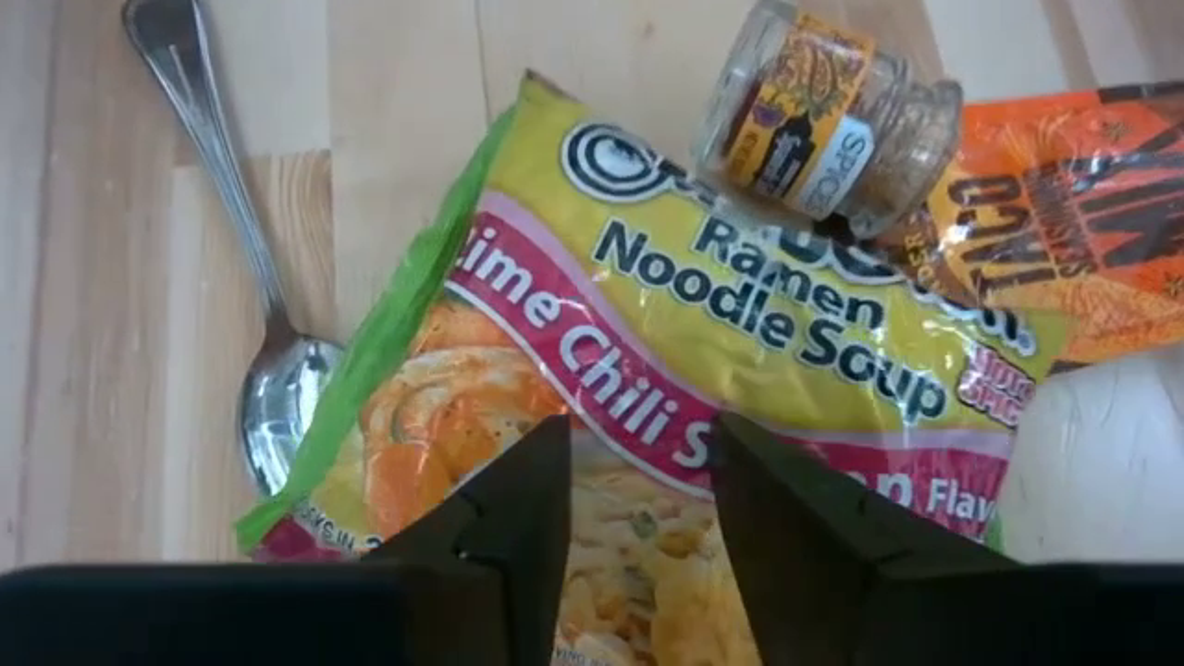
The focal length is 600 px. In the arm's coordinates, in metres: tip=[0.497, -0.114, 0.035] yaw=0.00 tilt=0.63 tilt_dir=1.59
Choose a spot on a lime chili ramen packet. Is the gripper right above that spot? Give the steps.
Lime chili ramen packet: at (703, 372)
Where the gripper would land: (651, 443)
Gap right in the image ≈ 0.010 m
Gap up in the image ≈ 0.012 m
Image right, in the arm's axes = (cos(yaw), sin(yaw)) = (cos(0.00), sin(0.00)) = (1.000, 0.000)
Image up, in the arm's axes = (-sin(yaw), cos(yaw)) = (0.000, 1.000)
Move = gap right × image right + gap up × image up = 0.010 × (1.000, 0.000) + 0.012 × (0.000, 1.000) = (0.010, 0.012) m
Target = tip + move = (0.497, -0.114) + (0.010, 0.012) = (0.507, -0.102) m
Length of the move = √(0.010² + 0.012²) = 0.016 m
Lined up (within 0.02 m)? 0.016 < 0.02, so yes
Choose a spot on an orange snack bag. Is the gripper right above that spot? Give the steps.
Orange snack bag: at (1073, 222)
Where the gripper would land: (651, 443)
Gap right in the image ≈ 0.111 m
Gap up in the image ≈ 0.058 m
Image right, in the arm's axes = (cos(yaw), sin(yaw)) = (cos(0.00), sin(0.00)) = (1.000, 0.000)
Image up, in the arm's axes = (-sin(yaw), cos(yaw)) = (0.000, 1.000)
Move = gap right × image right + gap up × image up = 0.111 × (1.000, 0.000) + 0.058 × (0.000, 1.000) = (0.111, 0.058) m
Target = tip + move = (0.497, -0.114) + (0.111, 0.058) = (0.608, -0.056) m
Length of the move = √(0.111² + 0.058²) = 0.125 m
Lined up (within 0.02 m)? 0.125 ≥ 0.02, so no
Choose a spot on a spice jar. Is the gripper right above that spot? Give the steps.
Spice jar: at (827, 115)
Where the gripper would land: (651, 443)
Gap right in the image ≈ 0.040 m
Gap up in the image ≈ 0.069 m
Image right, in the arm's axes = (cos(yaw), sin(yaw)) = (cos(0.00), sin(0.00)) = (1.000, 0.000)
Image up, in the arm's axes = (-sin(yaw), cos(yaw)) = (0.000, 1.000)
Move = gap right × image right + gap up × image up = 0.040 × (1.000, 0.000) + 0.069 × (0.000, 1.000) = (0.040, 0.069) m
Target = tip + move = (0.497, -0.114) + (0.040, 0.069) = (0.537, -0.045) m
Length of the move = √(0.040² + 0.069²) = 0.080 m
Lined up (within 0.02 m)? 0.080 ≥ 0.02, so no
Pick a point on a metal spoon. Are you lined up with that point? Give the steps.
Metal spoon: at (287, 400)
Where the gripper would land: (651, 443)
Gap right in the image ≈ -0.084 m
Gap up in the image ≈ 0.014 m
Image right, in the arm's axes = (cos(yaw), sin(yaw)) = (cos(0.00), sin(0.00)) = (1.000, 0.000)
Image up, in the arm's axes = (-sin(yaw), cos(yaw)) = (0.000, 1.000)
Move = gap right × image right + gap up × image up = -0.084 × (1.000, 0.000) + 0.014 × (0.000, 1.000) = (-0.084, 0.014) m
Target = tip + move = (0.497, -0.114) + (-0.084, 0.014) = (0.413, -0.100) m
Length of the move = √((-0.084)² + 0.014²) = 0.085 m
Lined up (within 0.02 m)? 0.085 ≥ 0.02, so no
